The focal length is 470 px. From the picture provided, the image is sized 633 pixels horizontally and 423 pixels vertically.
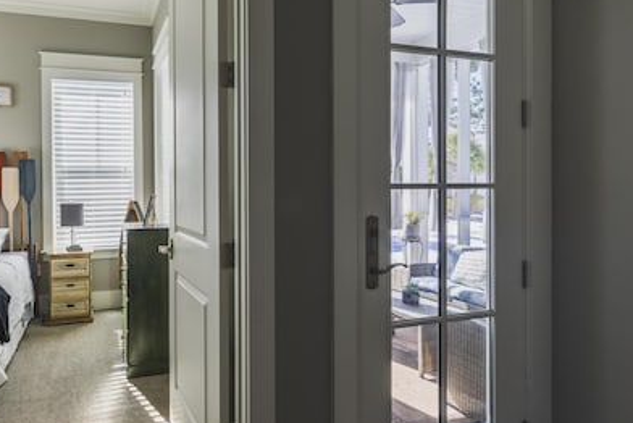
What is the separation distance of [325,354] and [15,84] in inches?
167

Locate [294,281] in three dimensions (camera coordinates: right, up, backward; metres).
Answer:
(-0.08, -0.23, -1.54)

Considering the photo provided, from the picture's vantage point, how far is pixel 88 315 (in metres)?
4.15

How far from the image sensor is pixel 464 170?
1.89 m

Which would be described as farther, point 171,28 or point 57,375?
point 57,375

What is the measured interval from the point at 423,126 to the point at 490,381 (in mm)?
1007

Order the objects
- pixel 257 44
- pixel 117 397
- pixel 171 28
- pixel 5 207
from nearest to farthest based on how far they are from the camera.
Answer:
pixel 257 44 → pixel 171 28 → pixel 117 397 → pixel 5 207

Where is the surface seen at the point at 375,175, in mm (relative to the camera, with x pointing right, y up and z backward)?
(192, 127, -1686)

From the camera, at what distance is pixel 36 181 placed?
166 inches

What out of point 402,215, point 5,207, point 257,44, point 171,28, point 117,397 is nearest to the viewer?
point 257,44

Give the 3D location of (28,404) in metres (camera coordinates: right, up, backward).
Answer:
(-1.64, -1.10, -2.50)

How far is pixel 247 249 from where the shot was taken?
57.6 inches

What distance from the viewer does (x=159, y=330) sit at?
120 inches

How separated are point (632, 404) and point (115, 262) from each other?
419cm

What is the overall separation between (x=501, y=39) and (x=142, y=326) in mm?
2559

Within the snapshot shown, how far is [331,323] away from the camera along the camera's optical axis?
1606mm

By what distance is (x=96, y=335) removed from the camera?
3.81m

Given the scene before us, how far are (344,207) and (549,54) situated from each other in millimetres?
1093

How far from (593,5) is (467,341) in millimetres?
1313

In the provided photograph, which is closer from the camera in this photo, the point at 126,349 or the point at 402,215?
the point at 402,215

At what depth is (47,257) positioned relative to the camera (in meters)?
4.12

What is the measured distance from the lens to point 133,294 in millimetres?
2929

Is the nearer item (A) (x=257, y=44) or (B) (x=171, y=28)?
(A) (x=257, y=44)
